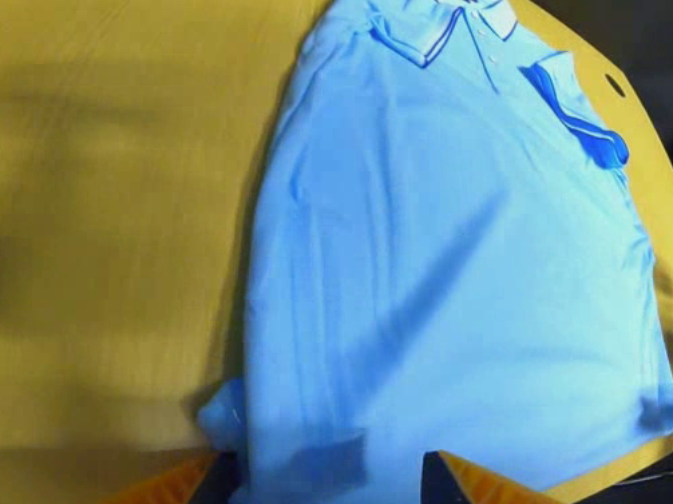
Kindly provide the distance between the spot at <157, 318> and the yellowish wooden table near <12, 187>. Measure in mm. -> 86
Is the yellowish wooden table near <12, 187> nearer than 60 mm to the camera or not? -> no
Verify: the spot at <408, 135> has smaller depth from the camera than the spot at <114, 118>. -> no
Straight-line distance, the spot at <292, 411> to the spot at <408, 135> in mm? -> 182
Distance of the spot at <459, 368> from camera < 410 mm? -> yes
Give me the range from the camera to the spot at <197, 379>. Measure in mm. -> 144
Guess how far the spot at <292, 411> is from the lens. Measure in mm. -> 149
